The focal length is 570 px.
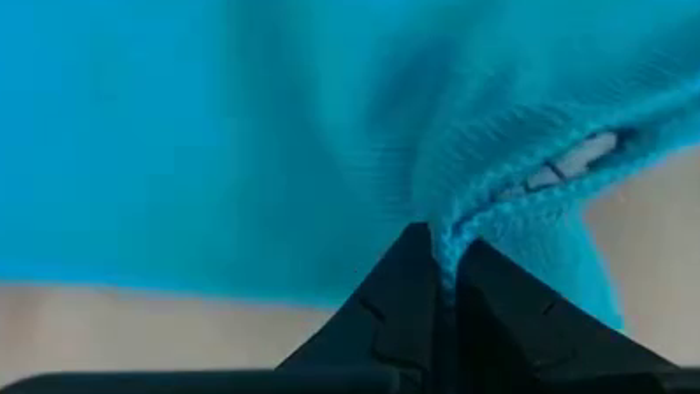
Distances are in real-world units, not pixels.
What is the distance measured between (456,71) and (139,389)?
114 millimetres

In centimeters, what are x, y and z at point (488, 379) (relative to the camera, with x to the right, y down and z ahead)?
(1.8, 2.4, 7.6)

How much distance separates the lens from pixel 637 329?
0.486 feet

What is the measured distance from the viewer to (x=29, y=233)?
170 millimetres

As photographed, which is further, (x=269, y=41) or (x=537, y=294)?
(x=269, y=41)

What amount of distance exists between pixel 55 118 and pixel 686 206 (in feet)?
0.57

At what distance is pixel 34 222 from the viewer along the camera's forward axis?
16.9 centimetres

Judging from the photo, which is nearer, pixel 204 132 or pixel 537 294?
pixel 537 294

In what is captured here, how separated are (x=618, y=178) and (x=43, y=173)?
15.8 cm

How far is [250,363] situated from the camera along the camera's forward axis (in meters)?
0.17

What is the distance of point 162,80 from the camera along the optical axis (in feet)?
0.53

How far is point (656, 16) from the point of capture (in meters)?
0.13

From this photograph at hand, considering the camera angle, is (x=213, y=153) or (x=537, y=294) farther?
(x=213, y=153)

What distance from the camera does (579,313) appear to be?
0.231ft

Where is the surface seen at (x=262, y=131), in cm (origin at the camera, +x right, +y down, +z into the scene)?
(-2.3, -1.8, 15.7)

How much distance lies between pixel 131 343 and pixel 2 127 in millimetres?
71

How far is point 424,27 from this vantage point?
0.14 meters

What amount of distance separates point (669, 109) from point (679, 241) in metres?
0.04

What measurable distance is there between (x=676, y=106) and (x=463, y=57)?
5.2 centimetres

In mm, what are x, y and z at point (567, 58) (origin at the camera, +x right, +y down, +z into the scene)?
(51, -32, 128)

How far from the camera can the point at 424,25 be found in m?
0.14
